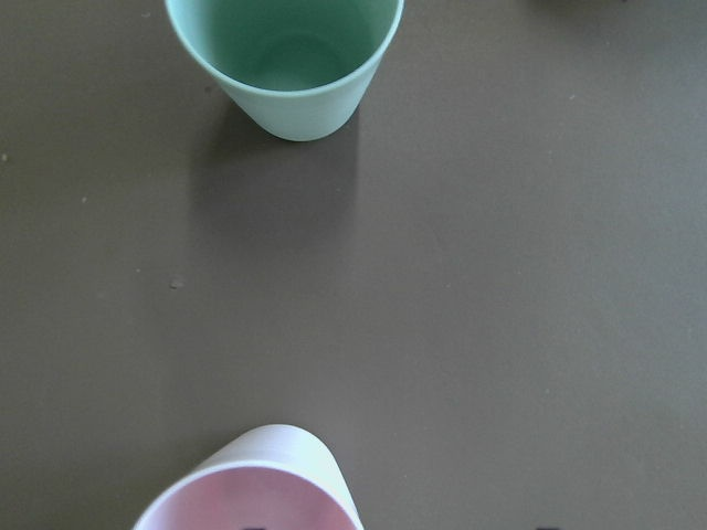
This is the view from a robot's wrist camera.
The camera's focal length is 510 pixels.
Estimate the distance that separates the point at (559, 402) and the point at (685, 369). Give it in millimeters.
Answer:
About 64 mm apart.
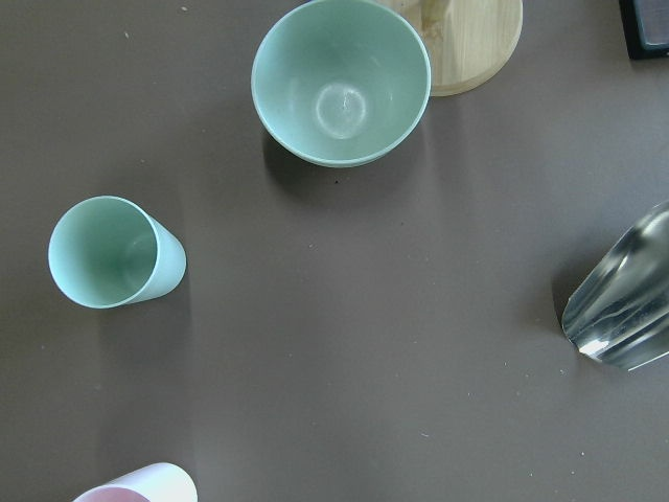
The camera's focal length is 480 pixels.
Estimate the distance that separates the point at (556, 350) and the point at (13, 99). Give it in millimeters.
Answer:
About 514 mm apart.
